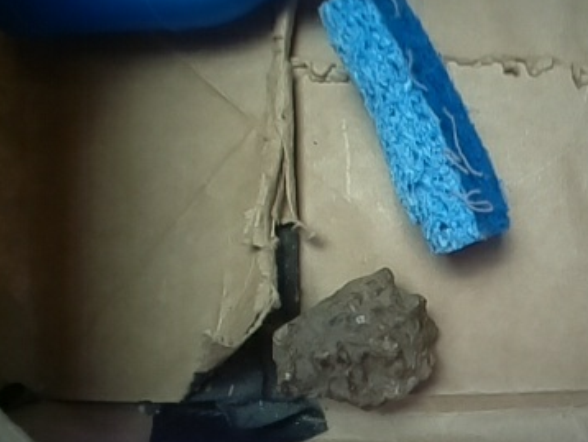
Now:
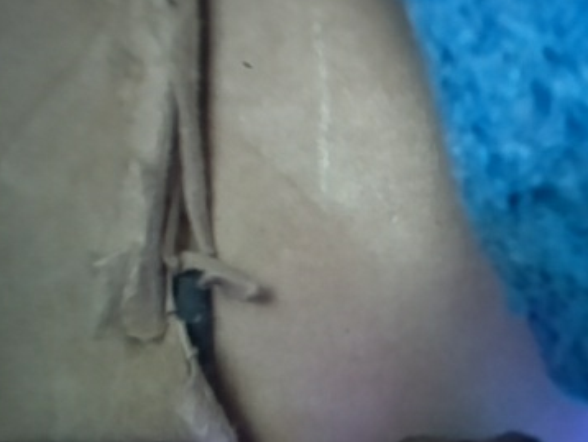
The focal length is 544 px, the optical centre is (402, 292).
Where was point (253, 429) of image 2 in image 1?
[320, 295]
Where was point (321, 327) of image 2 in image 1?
[348, 250]
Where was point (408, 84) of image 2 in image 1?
[382, 149]
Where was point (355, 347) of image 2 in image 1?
[363, 257]
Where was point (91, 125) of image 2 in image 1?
[248, 169]
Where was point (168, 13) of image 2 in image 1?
[282, 122]
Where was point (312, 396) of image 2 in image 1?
[345, 279]
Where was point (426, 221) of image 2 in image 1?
[391, 204]
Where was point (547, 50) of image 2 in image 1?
[417, 141]
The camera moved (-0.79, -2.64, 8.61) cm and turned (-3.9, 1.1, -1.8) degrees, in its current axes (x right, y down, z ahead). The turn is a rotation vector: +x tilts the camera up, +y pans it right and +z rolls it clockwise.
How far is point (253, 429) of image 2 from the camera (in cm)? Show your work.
In image 1: (320, 295)
Lens distortion: small
Corrected for the turn = (320, 295) rotated by (3.9, -1.1, 1.8) degrees = (310, 255)
Disparity in y = 255 - 429 = -174 px
Pixels from centre = 255 - 292 = -37 px
Depth = (focal length * move down - pixels from centre * move ahead) / disparity = (544 * (-2.64) - (-37) * 8.61) / (-174) = (-1436.16 - (-318.57)) / (-174) = -1117.59 / (-174) = 6.4 cm
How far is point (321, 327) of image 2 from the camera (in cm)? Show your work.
In image 1: (348, 250)
Lens distortion: small
Corrected for the turn = (348, 250) rotated by (3.9, -1.1, 1.8) degrees = (339, 211)
Disparity in y = 211 - 327 = -116 px
Pixels from centre = 211 - 292 = -81 px
Depth = (focal length * move down - pixels from centre * move ahead) / disparity = (544 * (-2.64) - (-81) * 8.61) / (-116) = (-1436.16 - (-697.41)) / (-116) = -738.75 / (-116) = 6.4 cm
